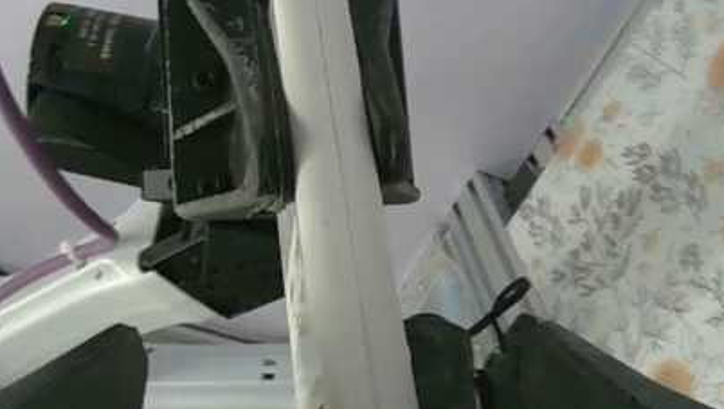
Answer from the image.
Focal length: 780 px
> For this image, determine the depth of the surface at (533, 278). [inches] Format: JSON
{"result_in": 25.5}
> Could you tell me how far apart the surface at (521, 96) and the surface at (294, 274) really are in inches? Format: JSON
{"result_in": 24.9}
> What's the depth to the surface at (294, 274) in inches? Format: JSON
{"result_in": 6.4}
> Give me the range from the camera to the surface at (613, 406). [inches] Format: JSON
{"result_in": 3.9}
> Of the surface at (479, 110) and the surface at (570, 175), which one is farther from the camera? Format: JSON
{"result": "surface at (479, 110)"}
